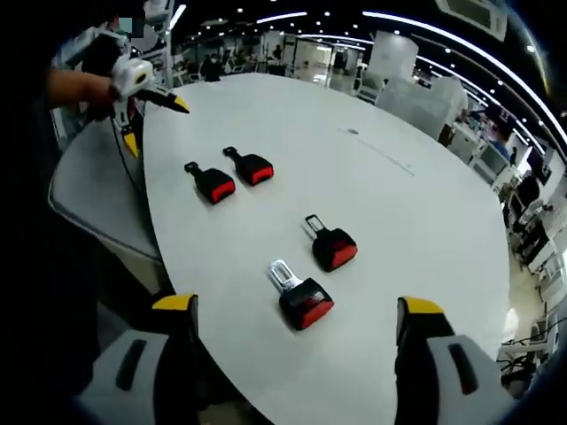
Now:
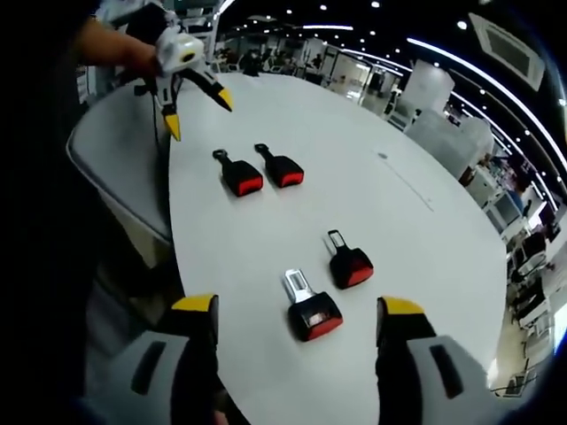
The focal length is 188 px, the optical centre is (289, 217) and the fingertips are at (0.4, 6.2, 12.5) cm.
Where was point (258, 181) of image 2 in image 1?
[229, 184]
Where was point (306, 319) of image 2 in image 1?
[297, 307]
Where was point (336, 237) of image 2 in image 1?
[314, 222]
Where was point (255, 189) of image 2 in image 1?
[228, 193]
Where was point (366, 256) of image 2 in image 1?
[347, 234]
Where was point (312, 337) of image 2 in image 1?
[306, 325]
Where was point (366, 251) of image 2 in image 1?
[346, 229]
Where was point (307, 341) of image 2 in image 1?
[302, 329]
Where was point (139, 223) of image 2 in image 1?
[130, 252]
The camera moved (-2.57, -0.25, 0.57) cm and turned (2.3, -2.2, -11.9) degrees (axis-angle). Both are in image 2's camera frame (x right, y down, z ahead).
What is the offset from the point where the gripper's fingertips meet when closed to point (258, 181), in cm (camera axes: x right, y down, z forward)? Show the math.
In image 1: (229, 184)
Lens distortion: too large to triangulate
Depth by eye ≈ 29.5 cm
Right of the camera ≈ -5.0 cm
Down from the camera ≈ -5.8 cm
Offset = (right, down, depth) - fingertips = (-5.0, -5.8, 29.5) - (0.4, 6.2, 12.5) = (-5.4, -12.0, 17.0) cm
Between the fingers? no
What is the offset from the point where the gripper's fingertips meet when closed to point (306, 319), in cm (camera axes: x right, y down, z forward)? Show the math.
In image 1: (297, 307)
Lens distortion: too large to triangulate
Depth by eye ≈ 17.1 cm
Right of the camera ≈ 1.8 cm
Down from the camera ≈ 10.4 cm
Offset = (right, down, depth) - fingertips = (1.8, 10.4, 17.1) - (0.4, 6.2, 12.5) = (1.4, 4.2, 4.6) cm
Between the fingers? no
